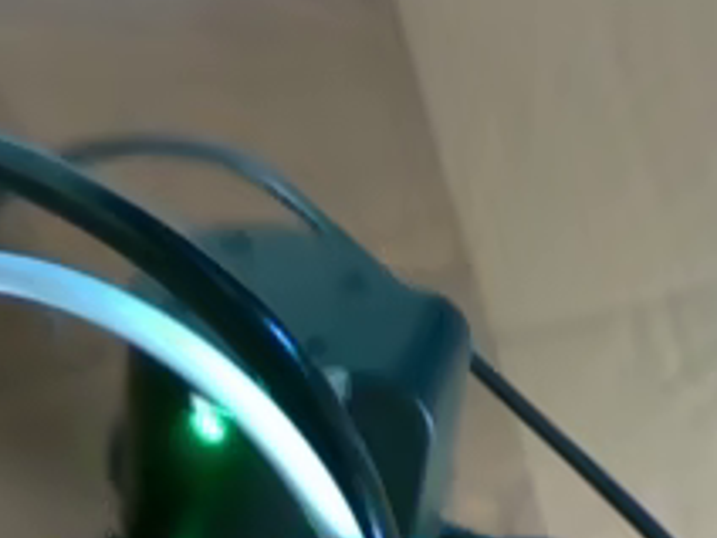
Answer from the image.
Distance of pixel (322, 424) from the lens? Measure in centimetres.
approx. 10.0 cm

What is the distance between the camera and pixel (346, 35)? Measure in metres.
approx. 0.874 m

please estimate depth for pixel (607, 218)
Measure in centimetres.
approx. 93.1 cm

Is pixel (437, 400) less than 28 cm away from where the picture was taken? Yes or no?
yes

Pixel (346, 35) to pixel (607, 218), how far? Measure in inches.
approx. 10.6 in

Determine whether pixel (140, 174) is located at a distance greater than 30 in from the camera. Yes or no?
no

